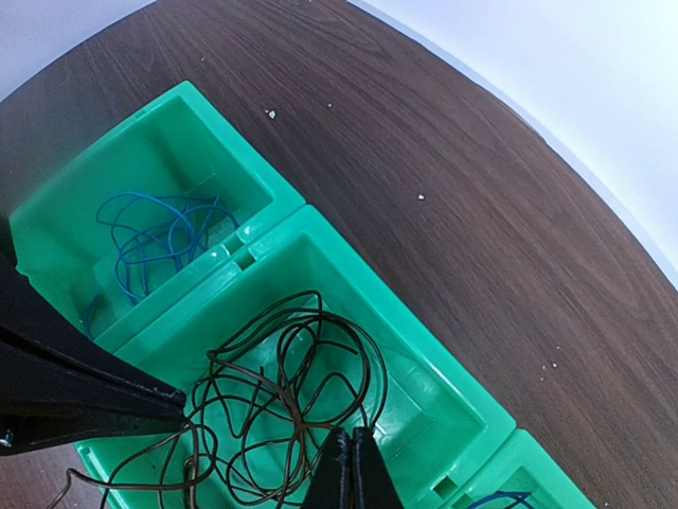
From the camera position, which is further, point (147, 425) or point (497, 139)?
point (497, 139)

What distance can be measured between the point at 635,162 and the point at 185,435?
1.262ft

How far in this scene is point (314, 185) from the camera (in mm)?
247

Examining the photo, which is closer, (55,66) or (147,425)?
(147,425)

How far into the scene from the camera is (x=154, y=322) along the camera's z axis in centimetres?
12.7

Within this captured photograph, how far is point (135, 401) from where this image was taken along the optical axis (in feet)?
0.278

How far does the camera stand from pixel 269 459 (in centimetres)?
17.2

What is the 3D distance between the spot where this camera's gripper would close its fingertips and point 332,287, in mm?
73

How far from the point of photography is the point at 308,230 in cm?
14.2

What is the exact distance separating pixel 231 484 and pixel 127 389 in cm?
12.0

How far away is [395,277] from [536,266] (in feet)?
0.327

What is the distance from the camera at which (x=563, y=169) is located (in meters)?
0.257

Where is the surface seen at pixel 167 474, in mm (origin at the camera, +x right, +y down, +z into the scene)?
(-102, 129, 164)

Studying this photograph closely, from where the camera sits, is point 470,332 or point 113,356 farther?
point 470,332

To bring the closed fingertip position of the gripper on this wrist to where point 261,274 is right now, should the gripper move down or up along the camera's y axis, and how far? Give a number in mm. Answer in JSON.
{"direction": "up", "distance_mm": 46}

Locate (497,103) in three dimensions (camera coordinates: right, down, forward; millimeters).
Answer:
(138, -134, 286)

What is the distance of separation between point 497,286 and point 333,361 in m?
0.113

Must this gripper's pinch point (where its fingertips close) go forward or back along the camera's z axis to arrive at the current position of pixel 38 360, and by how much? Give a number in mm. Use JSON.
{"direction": "back", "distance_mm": 27}

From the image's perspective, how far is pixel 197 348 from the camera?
15.0 cm

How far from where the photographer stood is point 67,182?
0.163m

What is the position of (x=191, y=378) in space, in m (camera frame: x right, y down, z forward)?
(-0.079, 0.065, 0.167)

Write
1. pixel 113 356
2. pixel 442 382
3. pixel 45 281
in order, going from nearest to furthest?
pixel 113 356, pixel 442 382, pixel 45 281

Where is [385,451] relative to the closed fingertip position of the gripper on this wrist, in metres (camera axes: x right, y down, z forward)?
(0.020, 0.053, 0.081)

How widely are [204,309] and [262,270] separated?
0.090 ft

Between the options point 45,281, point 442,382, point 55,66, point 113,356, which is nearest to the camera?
point 113,356

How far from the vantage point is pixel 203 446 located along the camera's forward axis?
0.564 ft

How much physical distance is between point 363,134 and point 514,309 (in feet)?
0.548
